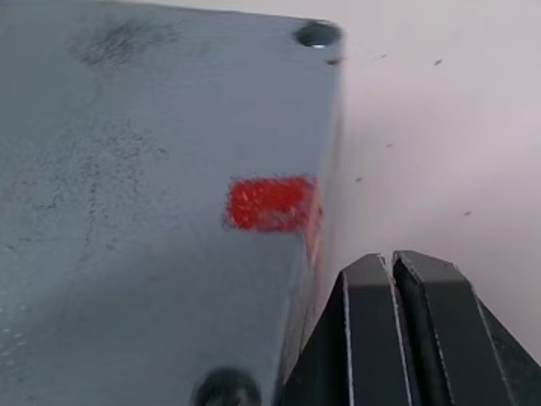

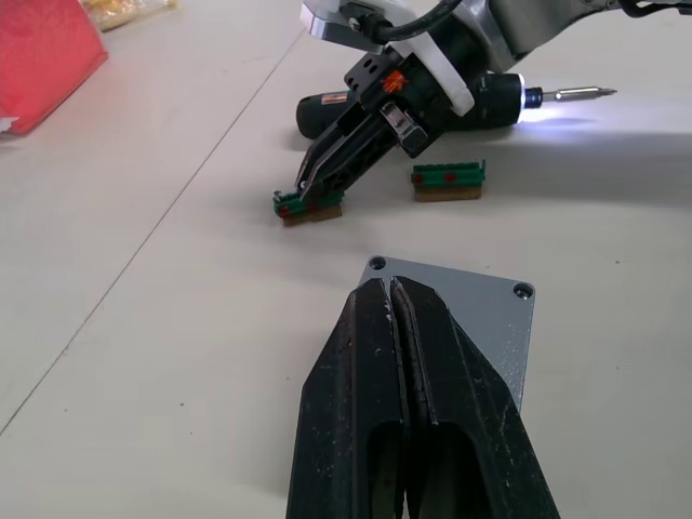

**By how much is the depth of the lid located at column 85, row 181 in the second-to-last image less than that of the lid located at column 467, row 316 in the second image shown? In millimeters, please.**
70

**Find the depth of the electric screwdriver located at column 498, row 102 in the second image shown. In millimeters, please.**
295

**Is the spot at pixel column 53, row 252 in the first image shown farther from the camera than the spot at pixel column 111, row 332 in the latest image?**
Nope

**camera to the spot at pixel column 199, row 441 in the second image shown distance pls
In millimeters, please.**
204

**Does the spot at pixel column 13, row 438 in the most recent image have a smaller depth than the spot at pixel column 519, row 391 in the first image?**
Nope

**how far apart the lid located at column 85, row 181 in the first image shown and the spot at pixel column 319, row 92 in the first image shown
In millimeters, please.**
39

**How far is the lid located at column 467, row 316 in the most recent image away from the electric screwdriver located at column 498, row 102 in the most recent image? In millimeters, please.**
199

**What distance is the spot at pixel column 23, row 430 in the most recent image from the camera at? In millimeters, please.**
227

